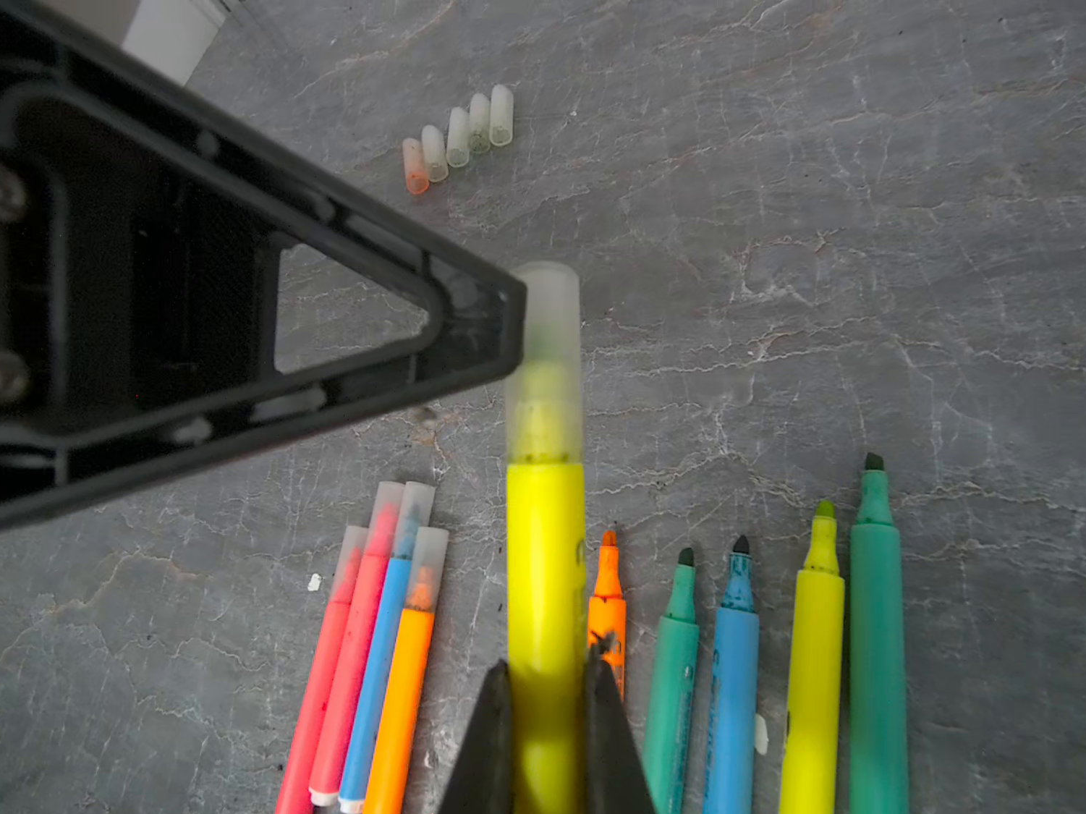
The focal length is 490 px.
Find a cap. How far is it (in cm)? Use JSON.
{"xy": [429, 553], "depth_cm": 23.2}
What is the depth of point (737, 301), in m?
0.232
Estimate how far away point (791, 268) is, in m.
0.228
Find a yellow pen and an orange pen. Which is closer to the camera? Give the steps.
Yellow pen: pixel (545, 498), depth ≈ 8.7 cm
Orange pen: pixel (608, 601), depth ≈ 19.4 cm
Depths: 8.7 < 19.4
Answer: yellow pen
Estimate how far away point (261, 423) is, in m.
0.075
